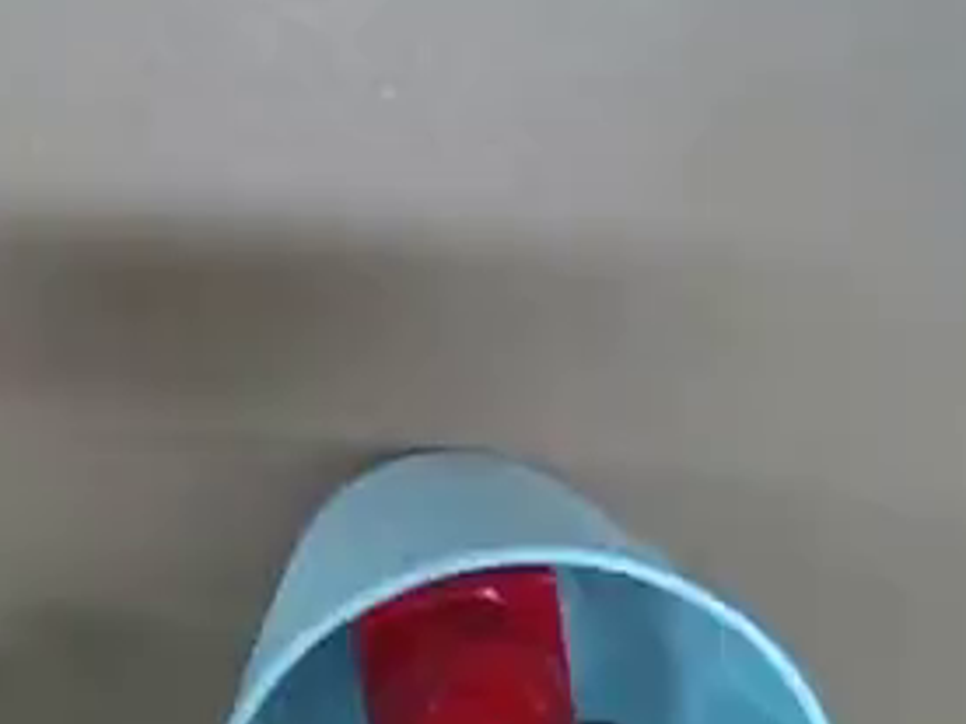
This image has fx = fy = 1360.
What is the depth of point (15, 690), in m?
0.238
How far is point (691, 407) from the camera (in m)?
0.232
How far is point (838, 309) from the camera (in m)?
0.230
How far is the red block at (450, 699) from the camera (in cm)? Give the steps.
Physical size ≈ 2.8 cm
Edge pixels: (368, 711), (569, 682)
Size in pixels = sqrt((569 - 368)^2 + (711 - 682)^2) = 203 px
Distance from the camera = focal length * physical size / size in pixels = 1360 * 2.8 / 203 = 18.8 cm
